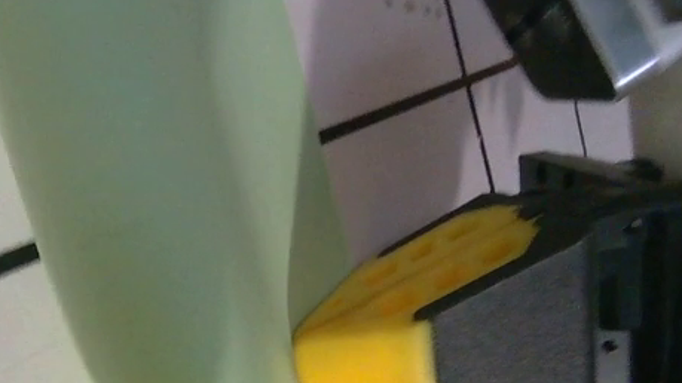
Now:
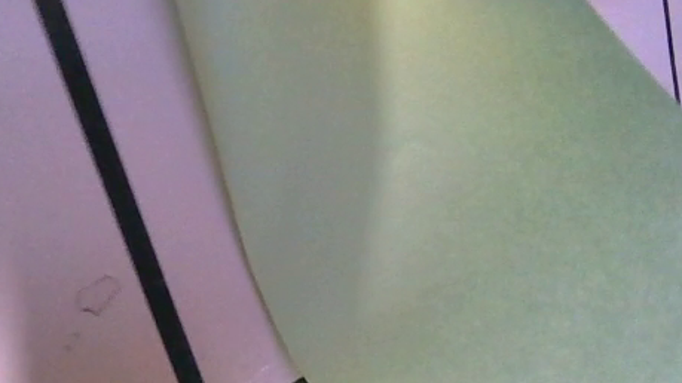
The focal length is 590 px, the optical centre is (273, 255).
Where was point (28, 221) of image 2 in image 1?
out of view
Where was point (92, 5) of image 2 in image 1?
out of view
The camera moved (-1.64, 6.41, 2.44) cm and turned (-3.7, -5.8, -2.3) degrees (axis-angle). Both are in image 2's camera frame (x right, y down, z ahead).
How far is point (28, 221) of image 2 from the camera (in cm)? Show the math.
Same point in image 1: out of view, so can't triangulate
Depth by eye ≈ 7.6 cm
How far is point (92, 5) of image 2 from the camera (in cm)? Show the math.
Same point in image 1: out of view, so can't triangulate
Depth by eye ≈ 8.0 cm
